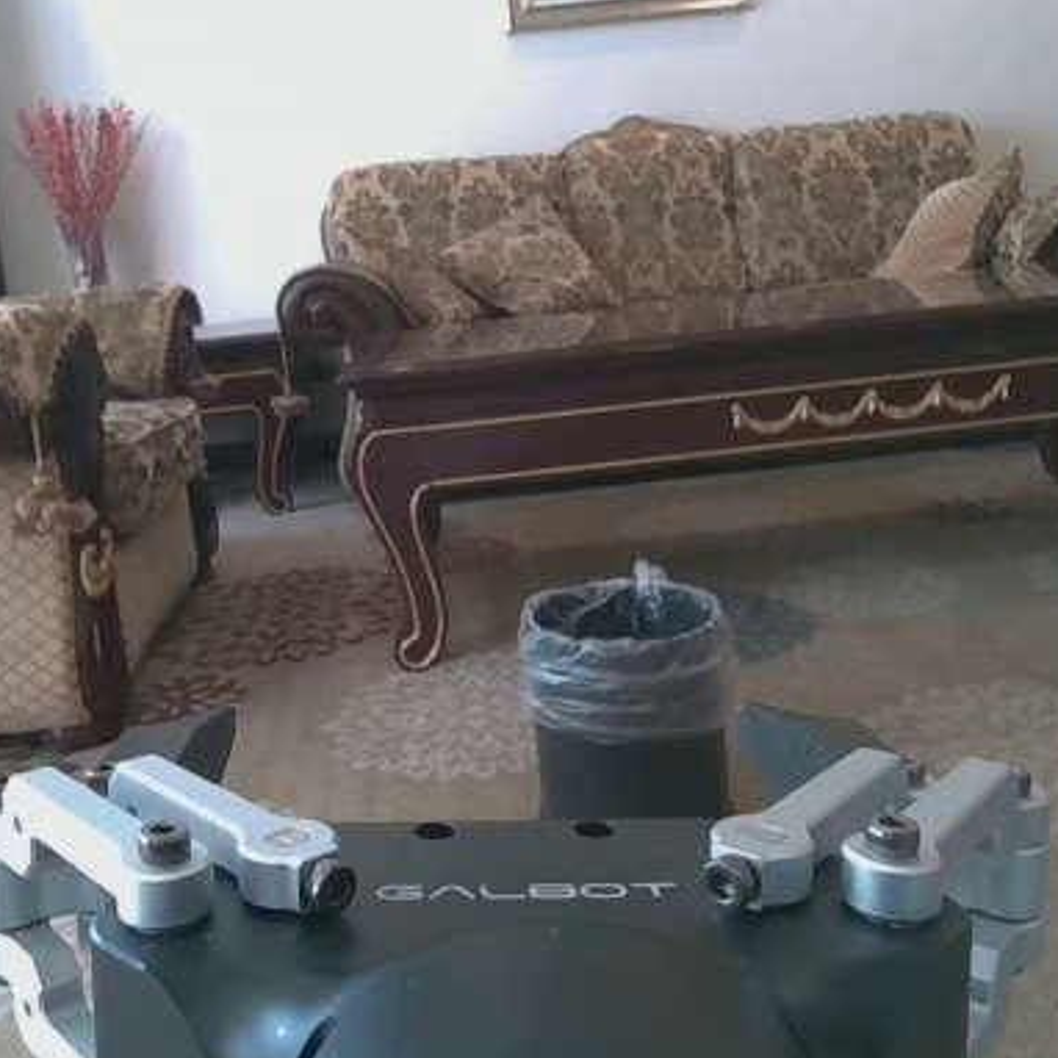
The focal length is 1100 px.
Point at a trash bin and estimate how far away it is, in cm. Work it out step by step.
Position in the image: (624, 655)
Edges: (524, 691), (727, 691)
Apparent span = 727 − 524 = 203 px
True span ≈ 21.5 cm
Depth = focal length × true span / apparent span = 1100 × 21.5 / 203 = 116.5 cm
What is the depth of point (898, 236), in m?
3.382
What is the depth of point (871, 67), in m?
3.643
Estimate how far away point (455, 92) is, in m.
3.639
